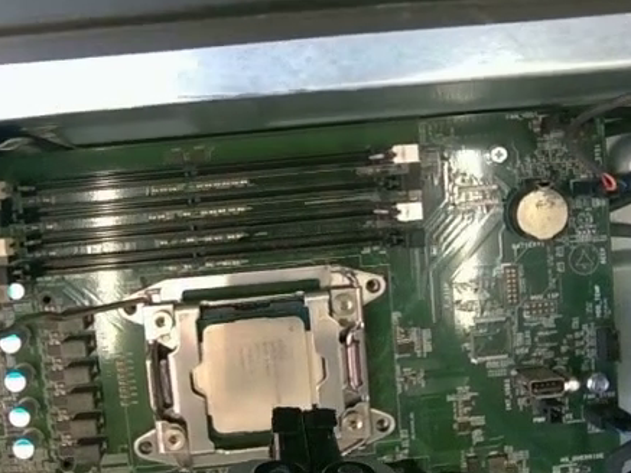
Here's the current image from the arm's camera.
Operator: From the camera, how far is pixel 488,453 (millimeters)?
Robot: 238 millimeters
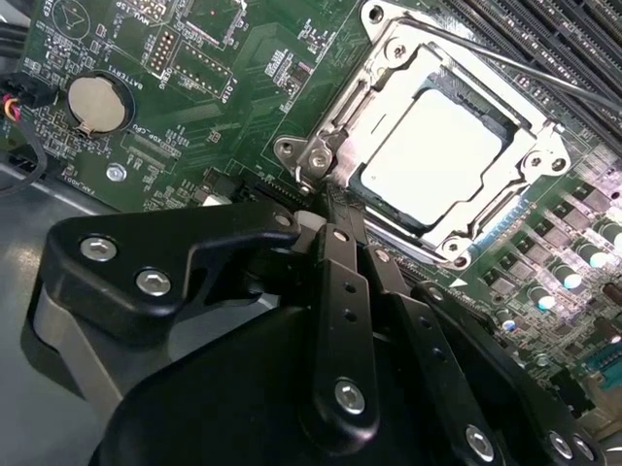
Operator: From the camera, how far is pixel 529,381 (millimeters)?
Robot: 93 millimeters
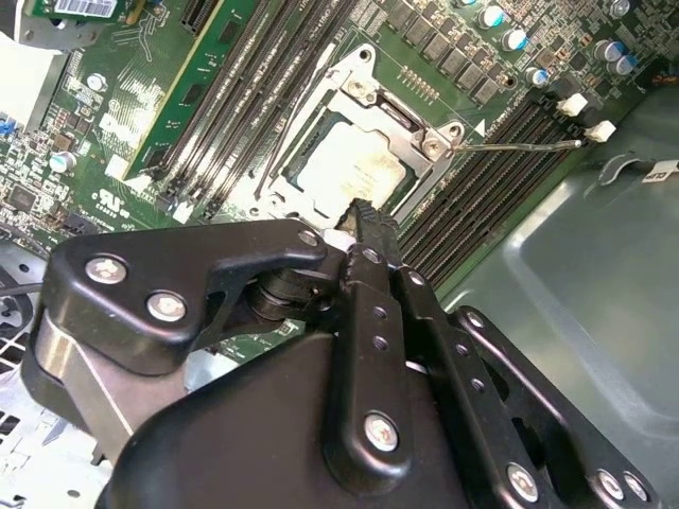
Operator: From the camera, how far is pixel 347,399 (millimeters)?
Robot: 66 millimeters
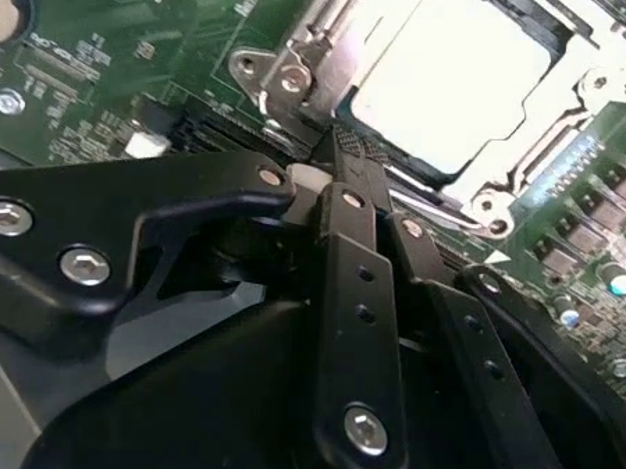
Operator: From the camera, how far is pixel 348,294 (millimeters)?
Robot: 86 millimeters
